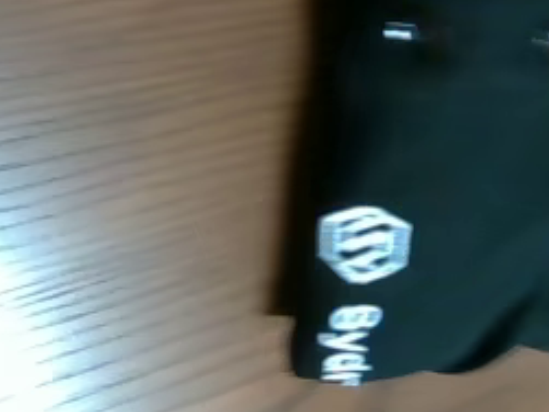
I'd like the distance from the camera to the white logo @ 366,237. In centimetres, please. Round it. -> 19cm
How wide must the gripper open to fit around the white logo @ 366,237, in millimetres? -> 24mm
